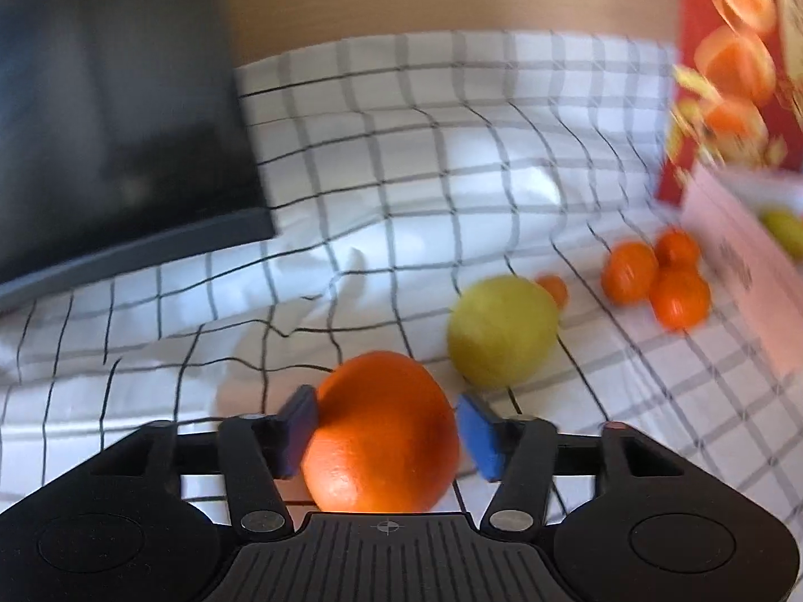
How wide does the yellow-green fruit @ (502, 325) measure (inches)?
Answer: 2.2 inches
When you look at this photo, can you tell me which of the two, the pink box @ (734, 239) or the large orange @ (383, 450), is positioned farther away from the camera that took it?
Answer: The more distant is the pink box.
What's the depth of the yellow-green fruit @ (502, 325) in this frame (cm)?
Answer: It's roughly 20.8 centimeters from the lens.
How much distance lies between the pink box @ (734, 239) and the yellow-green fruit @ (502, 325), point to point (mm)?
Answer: They're about 240 millimeters apart.
